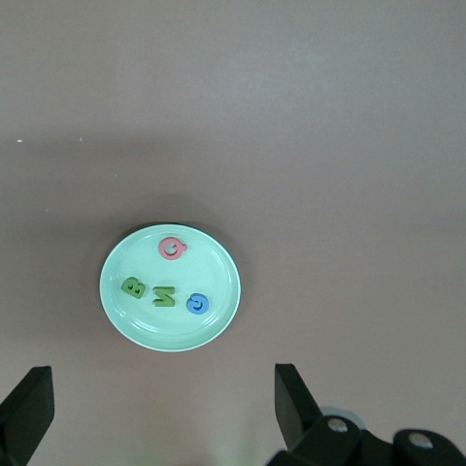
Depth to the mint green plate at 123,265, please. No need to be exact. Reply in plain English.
Around 54 centimeters.

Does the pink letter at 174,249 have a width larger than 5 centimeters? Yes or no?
no

